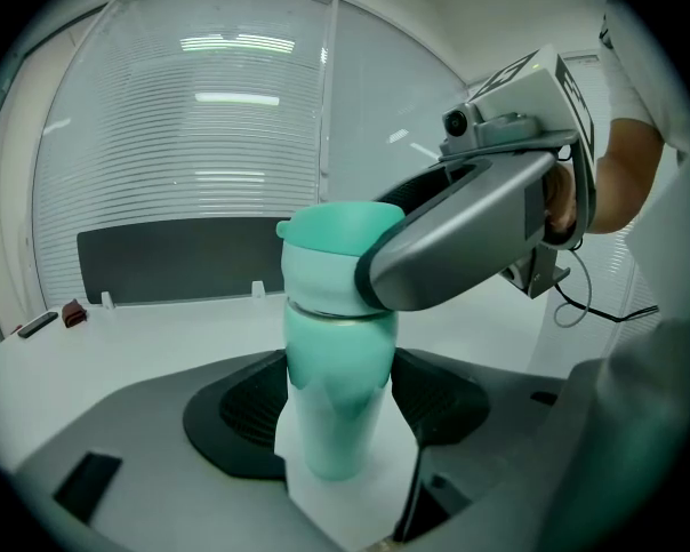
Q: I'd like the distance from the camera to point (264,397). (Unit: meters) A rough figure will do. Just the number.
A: 0.06
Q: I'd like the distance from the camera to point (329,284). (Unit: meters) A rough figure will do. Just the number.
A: 0.06
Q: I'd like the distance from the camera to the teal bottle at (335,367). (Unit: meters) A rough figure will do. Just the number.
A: 0.07
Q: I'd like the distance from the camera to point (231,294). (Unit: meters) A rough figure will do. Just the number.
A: 0.48
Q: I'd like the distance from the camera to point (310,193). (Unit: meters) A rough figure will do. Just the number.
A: 0.55
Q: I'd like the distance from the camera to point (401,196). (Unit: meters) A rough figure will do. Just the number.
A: 0.11
